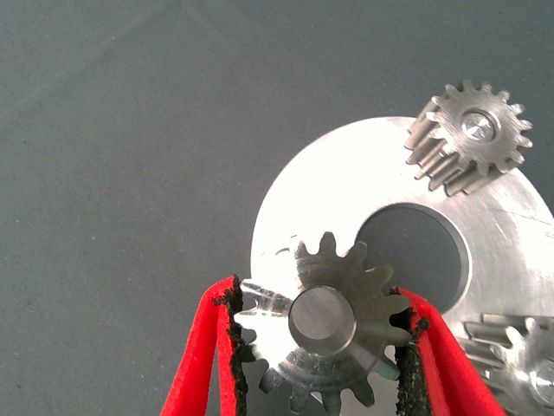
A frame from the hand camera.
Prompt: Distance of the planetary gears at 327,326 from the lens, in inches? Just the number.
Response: 2.9

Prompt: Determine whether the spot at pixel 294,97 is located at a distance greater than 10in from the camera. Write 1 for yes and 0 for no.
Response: 0

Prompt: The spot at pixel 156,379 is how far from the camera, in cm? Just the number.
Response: 13.5

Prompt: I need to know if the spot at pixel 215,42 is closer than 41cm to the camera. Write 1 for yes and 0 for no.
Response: 1

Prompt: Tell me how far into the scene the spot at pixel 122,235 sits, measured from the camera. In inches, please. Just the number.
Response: 5.9

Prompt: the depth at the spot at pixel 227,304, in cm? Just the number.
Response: 8.4

